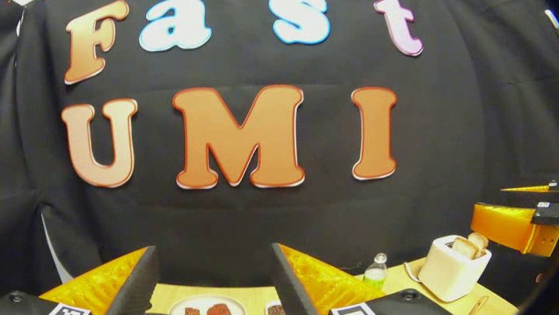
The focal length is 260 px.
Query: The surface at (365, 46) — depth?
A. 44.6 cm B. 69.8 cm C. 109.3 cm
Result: B.
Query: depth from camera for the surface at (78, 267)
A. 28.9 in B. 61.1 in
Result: A.
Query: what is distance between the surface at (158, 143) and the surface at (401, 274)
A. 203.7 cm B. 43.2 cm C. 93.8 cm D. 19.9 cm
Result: C.
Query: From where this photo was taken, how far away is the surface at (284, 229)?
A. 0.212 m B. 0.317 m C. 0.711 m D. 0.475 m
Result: C.
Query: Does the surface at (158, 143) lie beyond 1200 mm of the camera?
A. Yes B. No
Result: B.
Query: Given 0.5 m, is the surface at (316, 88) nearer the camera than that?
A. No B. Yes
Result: A.
